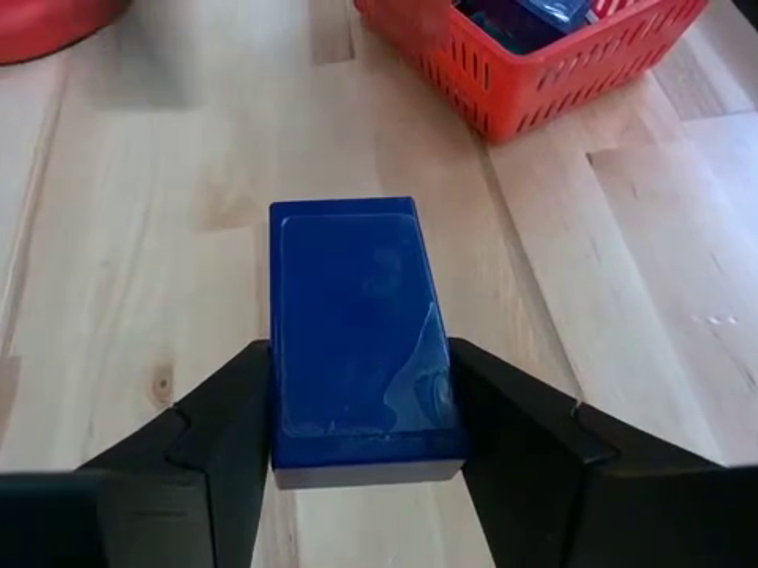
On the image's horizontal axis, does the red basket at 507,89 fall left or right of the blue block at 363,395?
right
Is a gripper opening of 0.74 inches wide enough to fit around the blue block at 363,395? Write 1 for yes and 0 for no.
0
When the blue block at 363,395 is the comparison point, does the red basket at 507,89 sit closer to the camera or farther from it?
farther
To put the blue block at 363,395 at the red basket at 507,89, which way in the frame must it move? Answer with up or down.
up
